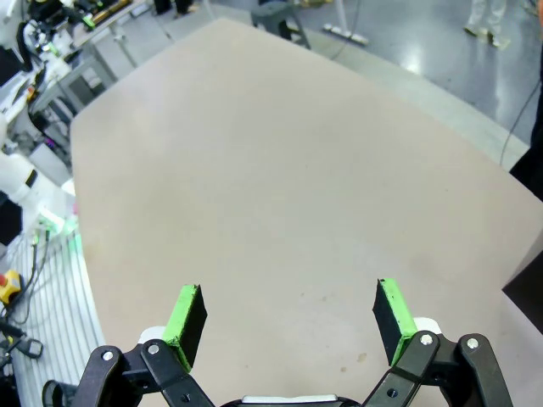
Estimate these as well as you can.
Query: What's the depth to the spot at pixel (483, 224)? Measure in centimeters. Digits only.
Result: 32
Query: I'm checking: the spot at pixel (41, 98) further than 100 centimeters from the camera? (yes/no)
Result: yes
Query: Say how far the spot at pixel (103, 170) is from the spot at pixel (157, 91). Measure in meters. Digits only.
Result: 0.25
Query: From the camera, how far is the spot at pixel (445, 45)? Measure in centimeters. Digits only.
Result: 190
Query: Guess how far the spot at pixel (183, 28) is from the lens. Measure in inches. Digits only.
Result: 125
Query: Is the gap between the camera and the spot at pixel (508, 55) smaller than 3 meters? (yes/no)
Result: yes
